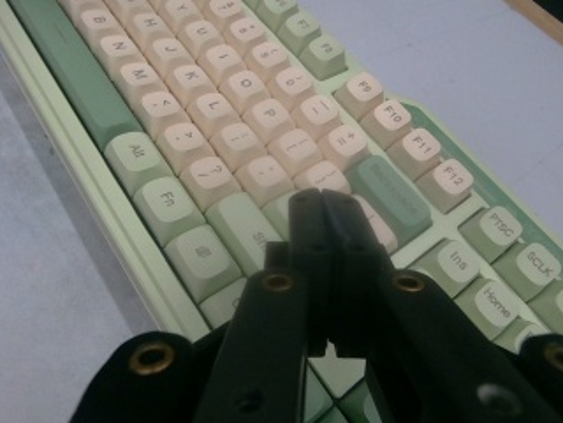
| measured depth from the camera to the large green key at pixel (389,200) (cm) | 15 |
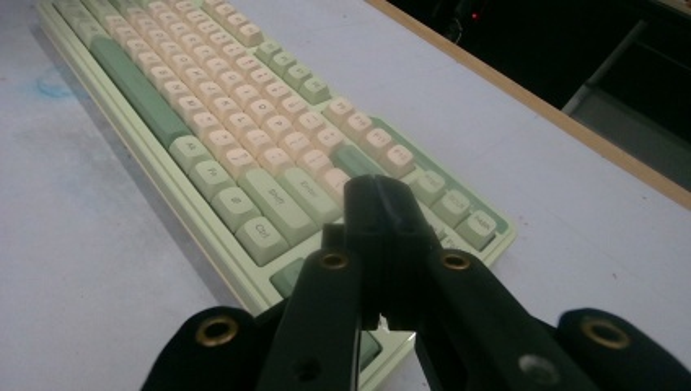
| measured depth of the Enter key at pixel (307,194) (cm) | 20 |
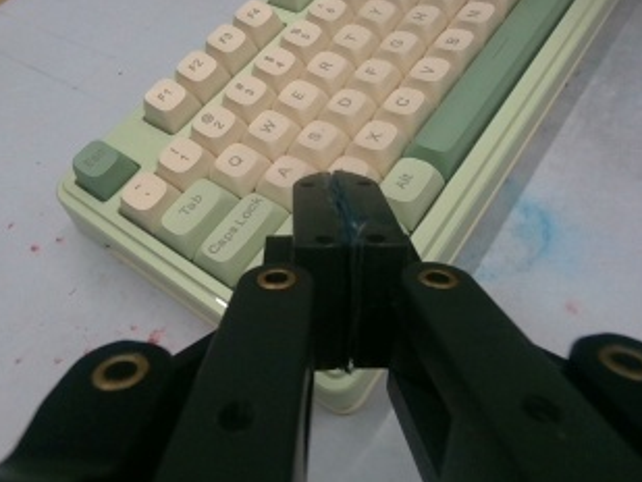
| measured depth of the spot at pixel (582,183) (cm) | 17 |
